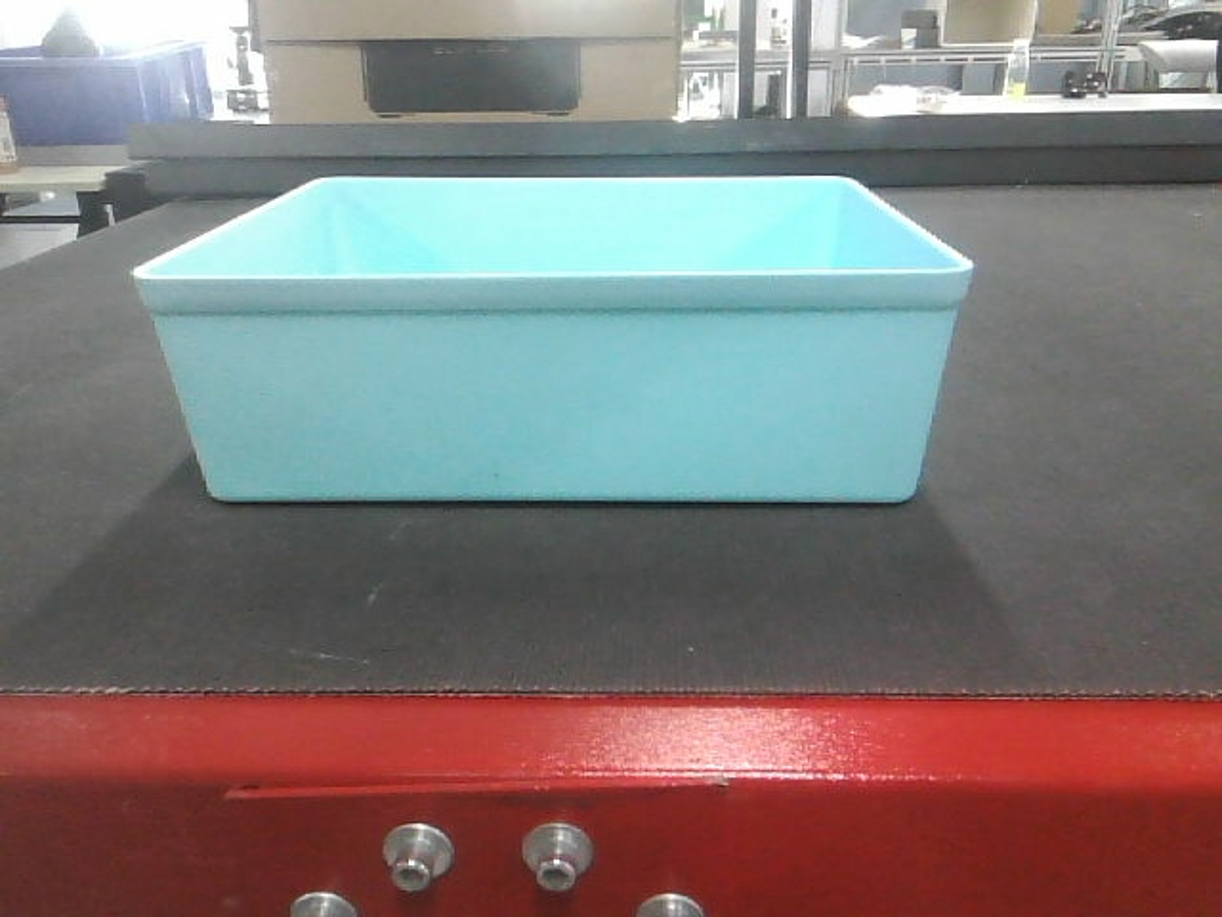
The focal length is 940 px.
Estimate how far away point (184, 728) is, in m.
0.278
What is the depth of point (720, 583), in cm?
34.2
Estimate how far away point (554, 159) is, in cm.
110.1
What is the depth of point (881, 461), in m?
0.379
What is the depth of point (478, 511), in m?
0.394
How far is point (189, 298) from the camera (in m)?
0.356
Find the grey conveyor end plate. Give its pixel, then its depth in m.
(911, 153), 1.072 m
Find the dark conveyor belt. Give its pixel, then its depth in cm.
(1060, 526), 37.6 cm
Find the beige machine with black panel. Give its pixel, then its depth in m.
(323, 60), 1.097 m
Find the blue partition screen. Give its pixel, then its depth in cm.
(48, 98), 180.0 cm
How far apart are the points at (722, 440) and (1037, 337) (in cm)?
32.7
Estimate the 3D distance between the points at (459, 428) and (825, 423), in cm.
14.7
